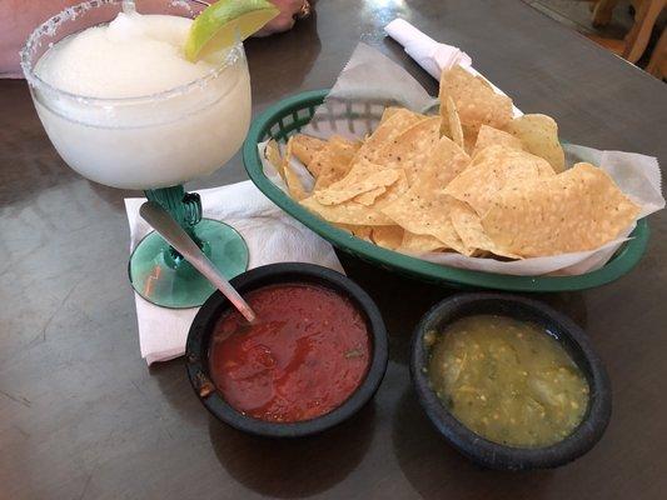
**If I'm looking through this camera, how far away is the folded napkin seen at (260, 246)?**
Looks like 22.7 in.

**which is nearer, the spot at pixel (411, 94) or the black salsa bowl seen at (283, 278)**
The black salsa bowl seen at (283, 278), I think.

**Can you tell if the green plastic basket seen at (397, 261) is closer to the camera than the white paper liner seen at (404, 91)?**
Yes

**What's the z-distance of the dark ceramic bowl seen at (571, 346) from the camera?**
18.8 in or so.

